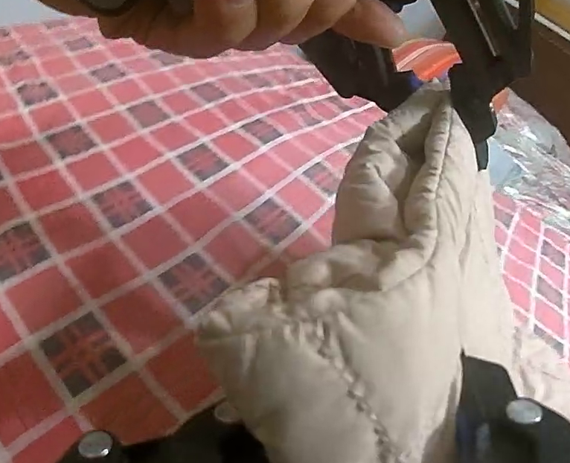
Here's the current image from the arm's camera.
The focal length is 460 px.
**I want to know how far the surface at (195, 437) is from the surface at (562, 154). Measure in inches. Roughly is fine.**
97

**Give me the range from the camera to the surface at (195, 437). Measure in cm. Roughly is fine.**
8

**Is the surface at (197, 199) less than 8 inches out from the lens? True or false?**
False.

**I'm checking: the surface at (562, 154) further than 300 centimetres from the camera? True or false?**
False.

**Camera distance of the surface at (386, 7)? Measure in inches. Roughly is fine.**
6

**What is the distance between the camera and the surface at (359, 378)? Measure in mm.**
74

